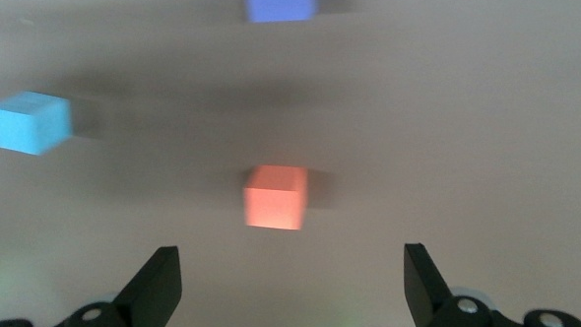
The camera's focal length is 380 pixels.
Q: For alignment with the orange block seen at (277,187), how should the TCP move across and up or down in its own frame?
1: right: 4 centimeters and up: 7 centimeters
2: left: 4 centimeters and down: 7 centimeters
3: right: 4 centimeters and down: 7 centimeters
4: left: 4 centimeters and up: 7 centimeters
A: 2
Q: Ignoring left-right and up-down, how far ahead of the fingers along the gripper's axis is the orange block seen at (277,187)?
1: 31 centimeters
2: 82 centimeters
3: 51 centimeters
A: 1
